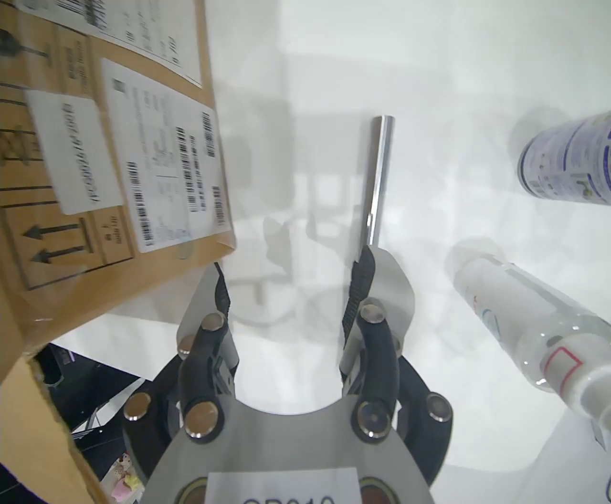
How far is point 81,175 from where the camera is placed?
101 millimetres

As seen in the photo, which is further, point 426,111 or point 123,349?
point 123,349

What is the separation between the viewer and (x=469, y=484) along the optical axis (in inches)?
8.94

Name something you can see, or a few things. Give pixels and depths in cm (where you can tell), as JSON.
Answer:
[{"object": "white cap", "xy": [582, 374]}, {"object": "shiny metal rod", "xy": [380, 177], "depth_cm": 17.2}]

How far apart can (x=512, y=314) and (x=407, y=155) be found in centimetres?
11.9

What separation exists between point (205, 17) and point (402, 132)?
7.36 inches

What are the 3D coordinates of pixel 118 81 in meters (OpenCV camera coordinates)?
(-0.096, -0.090, 0.112)

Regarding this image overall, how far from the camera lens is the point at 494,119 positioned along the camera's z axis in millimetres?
144

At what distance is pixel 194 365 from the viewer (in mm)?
70

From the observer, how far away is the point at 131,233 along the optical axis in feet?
0.41

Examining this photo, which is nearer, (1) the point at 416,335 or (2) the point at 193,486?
(2) the point at 193,486

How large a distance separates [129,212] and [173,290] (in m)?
0.17

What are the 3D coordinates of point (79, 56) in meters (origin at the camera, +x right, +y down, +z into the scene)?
(-0.101, -0.089, 0.091)

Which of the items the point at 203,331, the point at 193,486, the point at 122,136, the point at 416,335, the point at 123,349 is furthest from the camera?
the point at 123,349

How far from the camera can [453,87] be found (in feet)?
0.48

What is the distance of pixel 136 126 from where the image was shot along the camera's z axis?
0.12 meters

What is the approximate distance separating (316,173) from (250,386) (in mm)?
258

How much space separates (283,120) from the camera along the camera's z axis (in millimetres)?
183
